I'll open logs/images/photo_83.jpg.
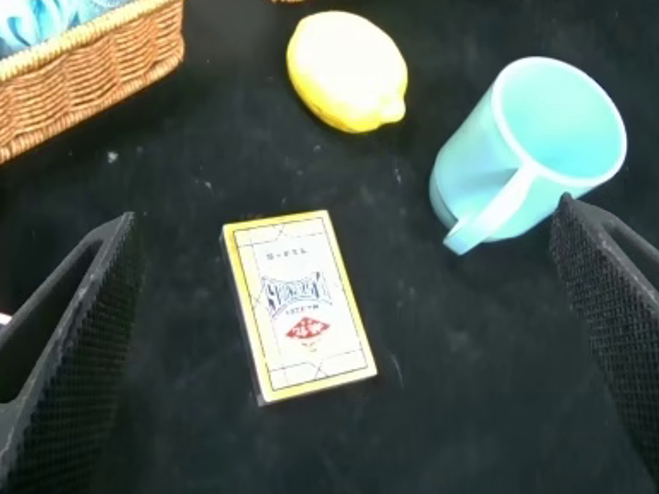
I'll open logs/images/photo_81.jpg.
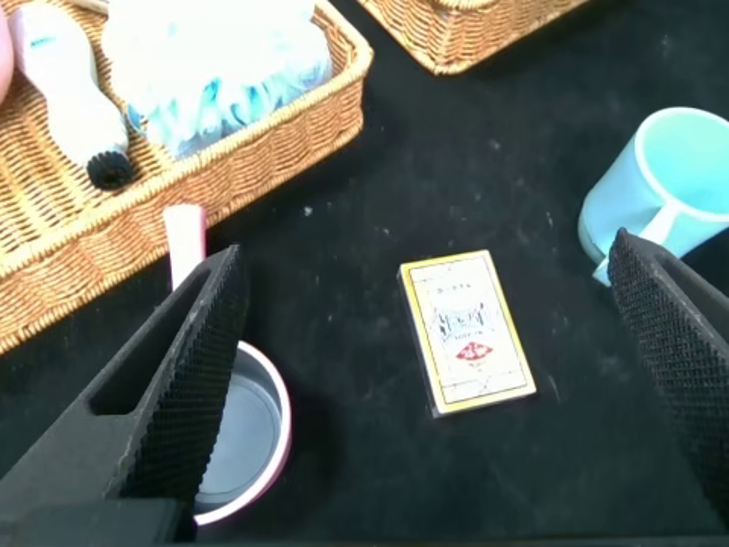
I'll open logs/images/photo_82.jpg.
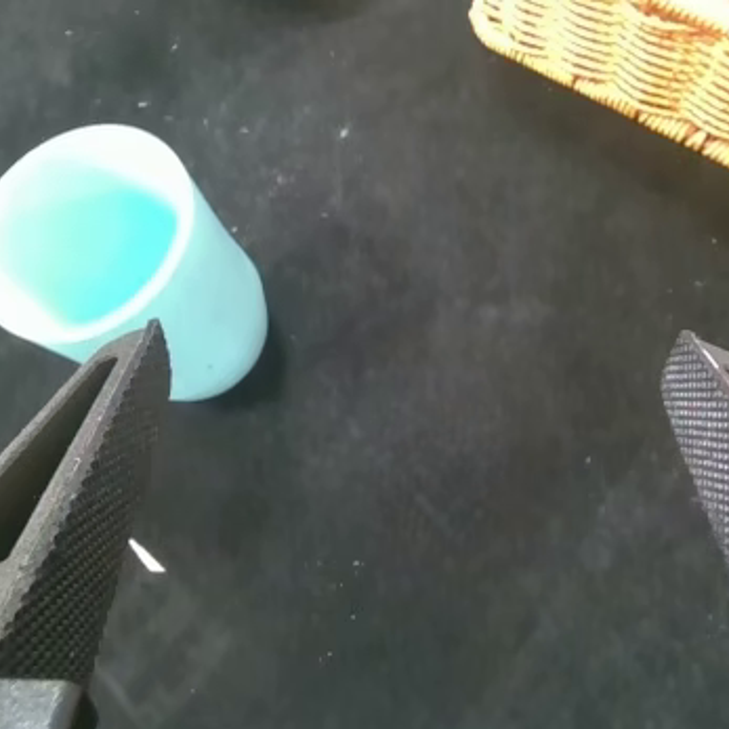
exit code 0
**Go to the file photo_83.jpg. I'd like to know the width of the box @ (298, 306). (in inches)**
2.4 inches

